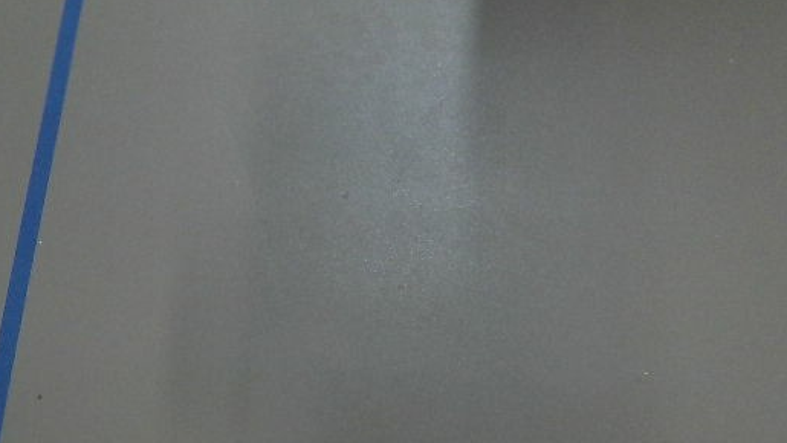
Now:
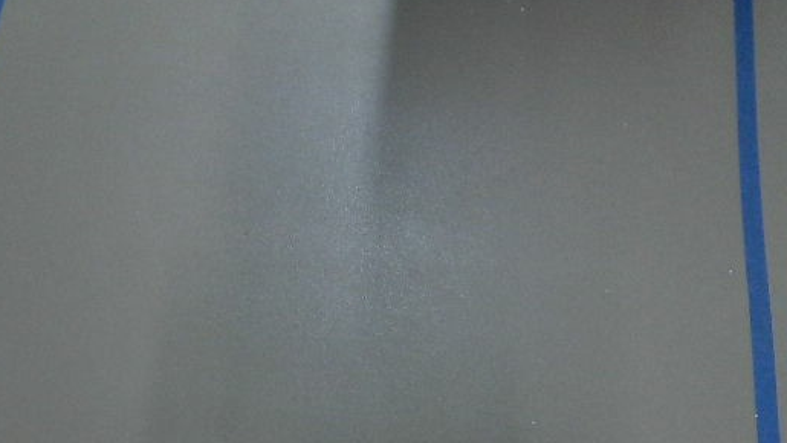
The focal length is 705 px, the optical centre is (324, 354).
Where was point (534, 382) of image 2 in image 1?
[641, 333]
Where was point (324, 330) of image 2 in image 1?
[427, 290]
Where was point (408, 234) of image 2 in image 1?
[506, 189]
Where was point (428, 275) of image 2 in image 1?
[529, 230]
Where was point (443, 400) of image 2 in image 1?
[550, 355]
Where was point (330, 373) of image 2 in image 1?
[435, 333]
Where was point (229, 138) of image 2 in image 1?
[320, 101]
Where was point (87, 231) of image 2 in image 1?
[188, 203]
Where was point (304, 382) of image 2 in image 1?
[410, 343]
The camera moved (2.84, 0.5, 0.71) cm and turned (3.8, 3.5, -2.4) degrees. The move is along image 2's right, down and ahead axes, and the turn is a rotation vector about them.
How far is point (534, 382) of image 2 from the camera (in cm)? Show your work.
Same point in image 1: (641, 333)
Lens distortion: small
With the camera's turn undone = (641, 333) rotated by (-3.8, -3.5, 2.4) degrees = (590, 392)
Parallax in x = 590 − 534 = 56 px
Pixels from centre = 590 − 324 = 266 px
Depth = (focal length × move right − pixels from centre × move ahead) / parallax = (705 × 2.84 − 266 × 0.71) / 56 = (2002.2 − 188.86) / 56 = 1813.34 / 56 = 32.4 cm
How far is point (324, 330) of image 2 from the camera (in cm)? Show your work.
Same point in image 1: (427, 290)
Lens distortion: small
With the camera's turn undone = (427, 290) rotated by (-3.8, -3.5, 2.4) degrees = (385, 341)
Parallax in x = 385 − 324 = 61 px
Pixels from centre = 385 − 324 = 61 px
Depth = (focal length × move right − pixels from centre × move ahead) / parallax = (705 × 2.84 − 61 × 0.71) / 61 = (2002.2 − 43.31) / 61 = 1958.89 / 61 = 32.1 cm
